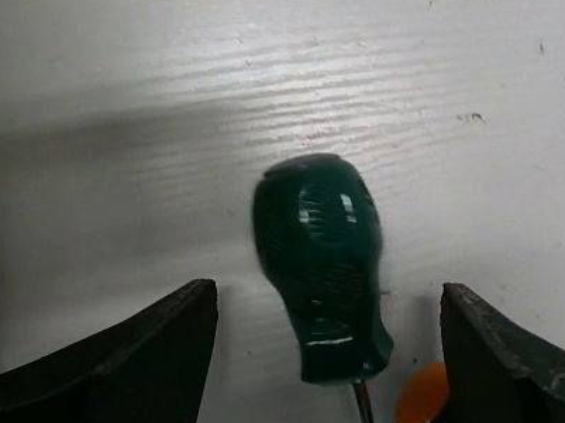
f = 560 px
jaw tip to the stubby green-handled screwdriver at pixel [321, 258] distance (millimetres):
15
